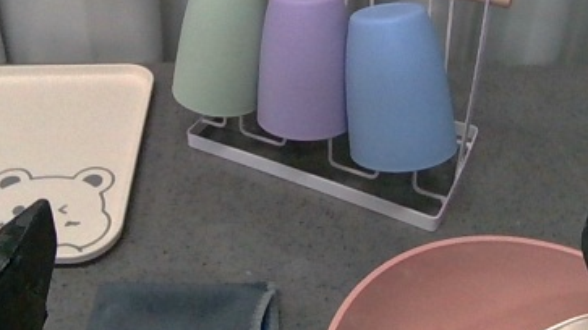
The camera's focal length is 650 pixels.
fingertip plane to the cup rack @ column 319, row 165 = 35 centimetres
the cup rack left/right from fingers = 5 centimetres to the right
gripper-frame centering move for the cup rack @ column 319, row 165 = 5 centimetres to the right, then 27 centimetres down
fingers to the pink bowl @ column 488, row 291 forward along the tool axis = 16 centimetres
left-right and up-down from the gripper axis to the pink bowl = 12 centimetres to the right, then 21 centimetres down
